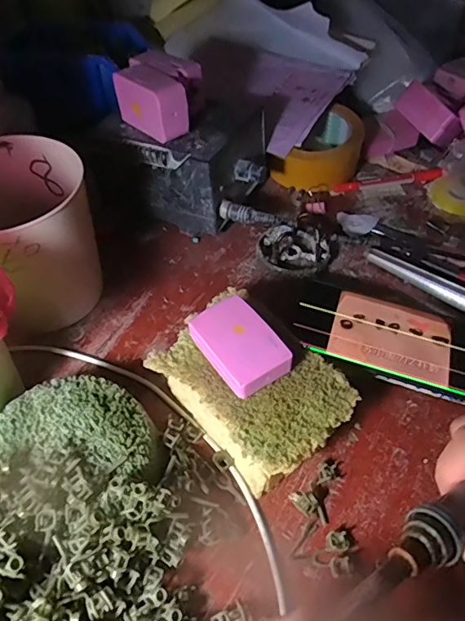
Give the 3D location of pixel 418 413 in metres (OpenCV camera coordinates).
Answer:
(0.139, 0.077, 0.350)

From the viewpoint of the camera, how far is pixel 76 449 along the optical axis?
0.28 m

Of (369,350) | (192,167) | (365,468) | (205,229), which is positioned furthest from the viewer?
(205,229)

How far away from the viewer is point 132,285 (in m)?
0.43

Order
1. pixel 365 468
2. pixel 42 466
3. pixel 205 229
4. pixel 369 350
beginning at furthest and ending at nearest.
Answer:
pixel 205 229 > pixel 369 350 > pixel 365 468 > pixel 42 466

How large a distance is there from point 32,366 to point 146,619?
20.5 centimetres

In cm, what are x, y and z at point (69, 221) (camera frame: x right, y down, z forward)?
(-11.6, -6.3, 33.1)

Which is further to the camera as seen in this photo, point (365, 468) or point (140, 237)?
point (140, 237)

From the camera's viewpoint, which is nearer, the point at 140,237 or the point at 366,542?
the point at 366,542

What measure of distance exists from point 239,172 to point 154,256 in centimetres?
11.6

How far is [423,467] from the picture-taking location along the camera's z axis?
12.78 inches

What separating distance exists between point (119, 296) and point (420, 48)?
1.562 feet

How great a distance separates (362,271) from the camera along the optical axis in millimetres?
441

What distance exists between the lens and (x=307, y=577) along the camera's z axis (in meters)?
0.28

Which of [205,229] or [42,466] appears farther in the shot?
[205,229]

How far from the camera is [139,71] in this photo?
41.2 centimetres

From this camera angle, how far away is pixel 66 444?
0.29 meters

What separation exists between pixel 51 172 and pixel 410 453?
356 millimetres

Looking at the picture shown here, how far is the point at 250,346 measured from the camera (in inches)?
12.27

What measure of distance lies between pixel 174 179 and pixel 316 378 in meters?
0.23

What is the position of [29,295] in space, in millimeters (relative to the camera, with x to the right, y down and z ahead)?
(-151, -11, 348)

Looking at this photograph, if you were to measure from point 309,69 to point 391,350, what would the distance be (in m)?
0.37

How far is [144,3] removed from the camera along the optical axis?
64.1 cm
